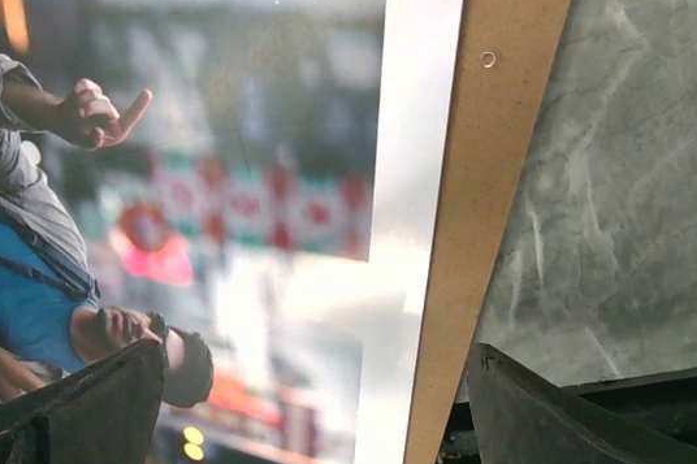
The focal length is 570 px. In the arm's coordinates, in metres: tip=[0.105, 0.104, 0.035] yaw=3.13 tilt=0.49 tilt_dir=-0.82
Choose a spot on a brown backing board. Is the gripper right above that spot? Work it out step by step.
Brown backing board: at (516, 1)
Spot straight below the gripper: (346, 302)
Gap right in the image ≈ 0.037 m
Gap up in the image ≈ 0.082 m
Image right, in the arm's axes = (cos(yaw), sin(yaw)) = (cos(3.13), sin(3.13)) = (-1.000, 0.012)
Image up, in the arm's axes = (-sin(yaw), cos(yaw)) = (-0.012, -1.000)
Move = gap right × image right + gap up × image up = 0.037 × (-1.000, 0.012) + 0.082 × (-0.012, -1.000) = (-0.038, -0.082) m
Goal = tip + move = (0.105, 0.104) + (-0.038, -0.082) = (0.067, 0.022) m
Distance to move = √((-0.038)² + (-0.082)²) = 0.090 m
Lined up (within 0.02 m)? 0.090 ≥ 0.02, so no
